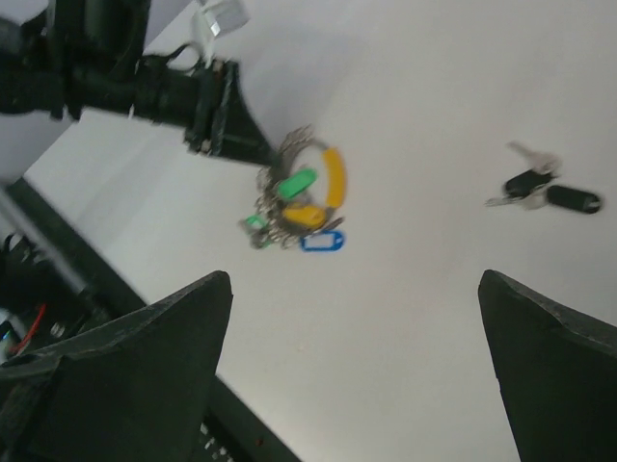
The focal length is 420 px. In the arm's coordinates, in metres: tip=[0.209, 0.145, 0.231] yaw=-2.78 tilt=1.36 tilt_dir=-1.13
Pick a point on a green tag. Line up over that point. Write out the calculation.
Green tag: pixel (297, 183)
Where the gripper would land: (443, 365)
Gap right in the image ≈ -0.147 m
Gap up in the image ≈ 0.205 m
Image right, in the arm's axes = (cos(yaw), sin(yaw)) = (cos(-2.78), sin(-2.78)) = (-0.935, -0.354)
Image up, in the arm's axes = (-sin(yaw), cos(yaw)) = (0.354, -0.935)
Move = gap right × image right + gap up × image up = -0.147 × (-0.935, -0.354) + 0.205 × (0.354, -0.935) = (0.210, -0.140) m
Goal = tip + move = (0.209, 0.145) + (0.210, -0.140) = (0.419, 0.005) m
Length of the move = √(0.210² + (-0.140)²) = 0.252 m
Lined up already (within 0.02 m)? 0.252 ≥ 0.02, so no
